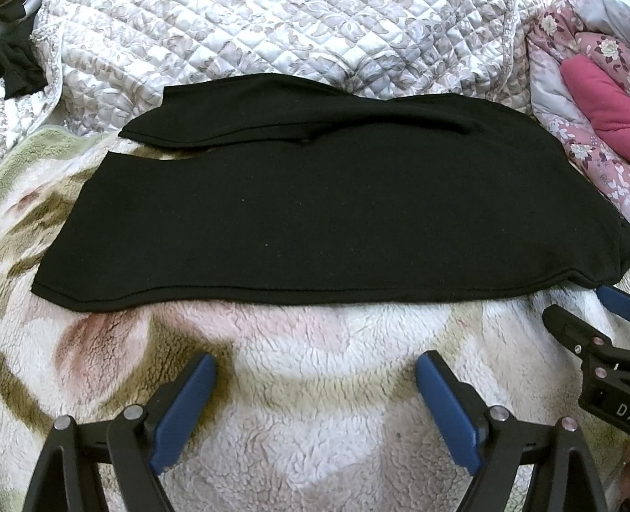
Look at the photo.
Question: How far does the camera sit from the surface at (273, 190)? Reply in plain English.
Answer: The surface at (273, 190) is at a depth of 18.7 centimetres.

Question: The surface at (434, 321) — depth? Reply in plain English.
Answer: The surface at (434, 321) lies at roughly 12.3 centimetres from the camera.

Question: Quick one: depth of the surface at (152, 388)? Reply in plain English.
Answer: The surface at (152, 388) sits 9.9 centimetres from the camera.

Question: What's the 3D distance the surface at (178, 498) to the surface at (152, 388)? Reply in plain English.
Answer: From the surface at (178, 498) to the surface at (152, 388) it is 5.1 centimetres.

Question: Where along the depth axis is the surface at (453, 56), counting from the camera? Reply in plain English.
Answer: Looking through the camera, the surface at (453, 56) is about 34.0 centimetres away.

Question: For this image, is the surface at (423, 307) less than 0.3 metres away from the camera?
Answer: Yes.

